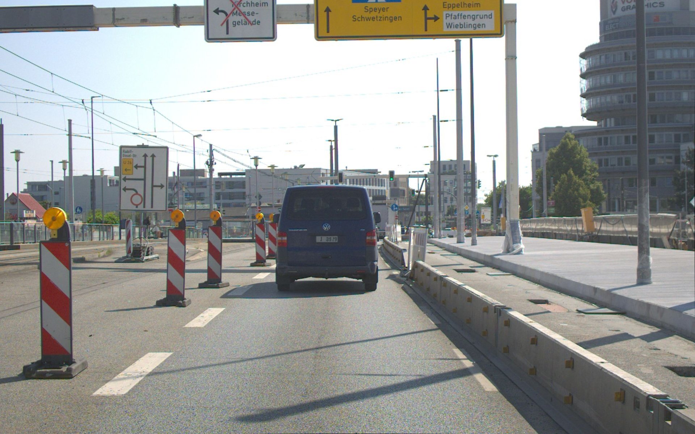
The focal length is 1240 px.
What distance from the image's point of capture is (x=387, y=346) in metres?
13.6

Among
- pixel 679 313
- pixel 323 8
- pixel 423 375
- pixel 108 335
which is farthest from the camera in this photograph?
pixel 323 8

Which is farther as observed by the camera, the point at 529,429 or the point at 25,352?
the point at 25,352

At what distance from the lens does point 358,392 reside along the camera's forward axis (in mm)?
10139

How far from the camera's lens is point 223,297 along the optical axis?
822 inches

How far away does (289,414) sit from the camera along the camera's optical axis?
9114mm

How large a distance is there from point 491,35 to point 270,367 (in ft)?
90.6

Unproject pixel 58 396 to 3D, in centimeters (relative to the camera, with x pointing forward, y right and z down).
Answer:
(1002, -231, 147)

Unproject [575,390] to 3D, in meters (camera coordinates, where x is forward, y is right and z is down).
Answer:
(8.43, 1.56, 1.20)

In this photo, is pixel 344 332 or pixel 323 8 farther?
pixel 323 8

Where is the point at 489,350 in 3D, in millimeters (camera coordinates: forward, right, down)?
(12936, 1511, 1436)

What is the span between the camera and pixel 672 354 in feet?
42.4

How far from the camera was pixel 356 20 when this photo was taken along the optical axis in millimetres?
38023

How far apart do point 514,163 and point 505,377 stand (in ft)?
89.7

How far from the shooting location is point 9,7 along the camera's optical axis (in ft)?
126

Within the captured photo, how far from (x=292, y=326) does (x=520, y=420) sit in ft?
24.0

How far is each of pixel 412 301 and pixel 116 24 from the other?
2124 centimetres

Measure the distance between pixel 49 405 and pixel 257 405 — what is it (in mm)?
1565

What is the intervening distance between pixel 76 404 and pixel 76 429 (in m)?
1.00

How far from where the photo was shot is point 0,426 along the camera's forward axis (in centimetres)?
852

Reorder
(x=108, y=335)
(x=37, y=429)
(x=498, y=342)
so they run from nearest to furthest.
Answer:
1. (x=37, y=429)
2. (x=498, y=342)
3. (x=108, y=335)

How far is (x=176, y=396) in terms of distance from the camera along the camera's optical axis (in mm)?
9922

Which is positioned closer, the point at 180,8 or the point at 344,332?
the point at 344,332
